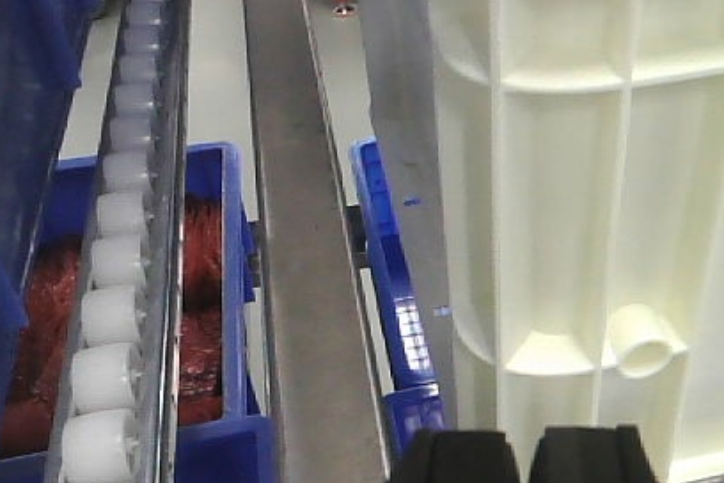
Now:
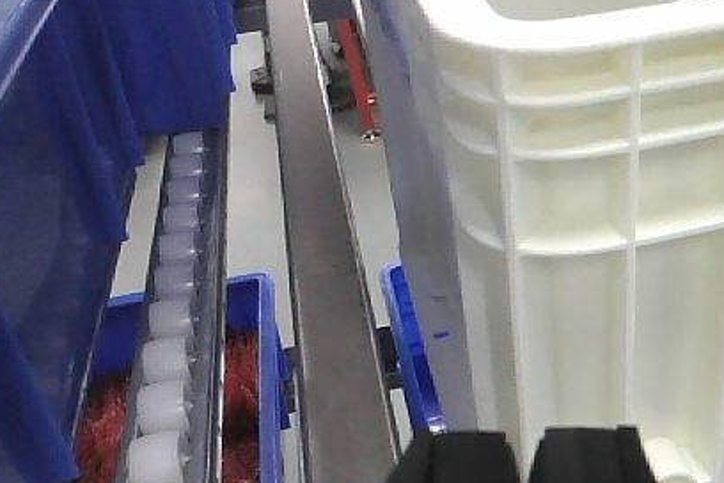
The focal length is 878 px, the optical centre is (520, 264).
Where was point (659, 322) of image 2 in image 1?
[648, 177]
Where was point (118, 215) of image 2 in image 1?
[70, 63]
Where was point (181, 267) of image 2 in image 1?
[138, 119]
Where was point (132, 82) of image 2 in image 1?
out of view
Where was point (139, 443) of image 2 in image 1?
[93, 296]
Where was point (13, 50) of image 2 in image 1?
out of view
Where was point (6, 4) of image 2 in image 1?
out of view
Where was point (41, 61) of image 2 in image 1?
out of view
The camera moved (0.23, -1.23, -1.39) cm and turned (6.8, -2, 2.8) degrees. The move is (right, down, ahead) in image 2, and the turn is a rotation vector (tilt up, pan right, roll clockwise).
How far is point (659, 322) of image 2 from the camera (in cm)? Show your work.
In image 1: (648, 177)
Lens distortion: small
Without the rotation = (648, 177) rotated by (-6.8, 2, -2.8) degrees = (677, 274)
Disparity in y = 274 - 322 = -48 px
Pixels from centre = 274 - 264 = 10 px
Depth = (focal length * move down - pixels from centre * move ahead) / disparity = (878 * (-1.23) - 10 * (-1.39)) / (-48) = (-1079.94 - (-13.9)) / (-48) = -1066.04 / (-48) = 22.2 cm
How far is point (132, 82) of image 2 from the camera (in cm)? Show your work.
In image 1: out of view, so can't triangulate
Depth ~ 62.1 cm
